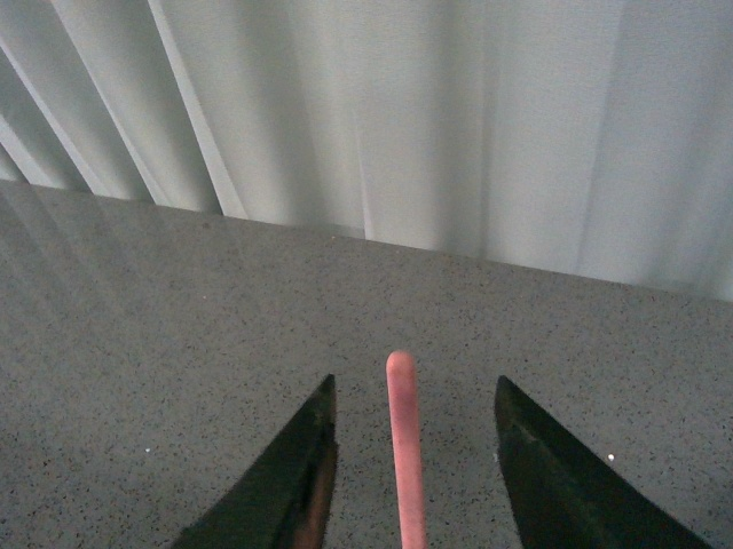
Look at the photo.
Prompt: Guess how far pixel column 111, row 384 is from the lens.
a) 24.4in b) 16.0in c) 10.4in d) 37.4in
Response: b) 16.0in

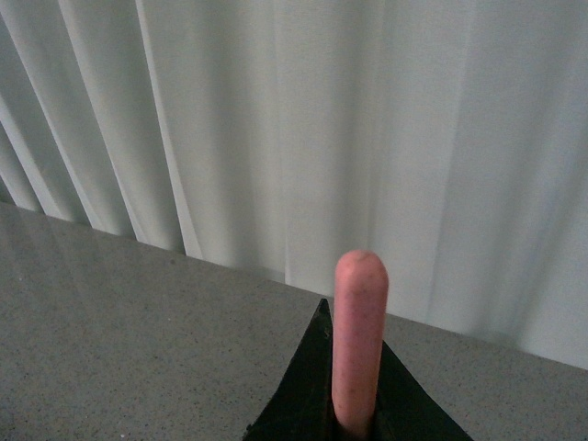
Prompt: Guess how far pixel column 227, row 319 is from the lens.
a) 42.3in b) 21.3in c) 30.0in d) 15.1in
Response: b) 21.3in

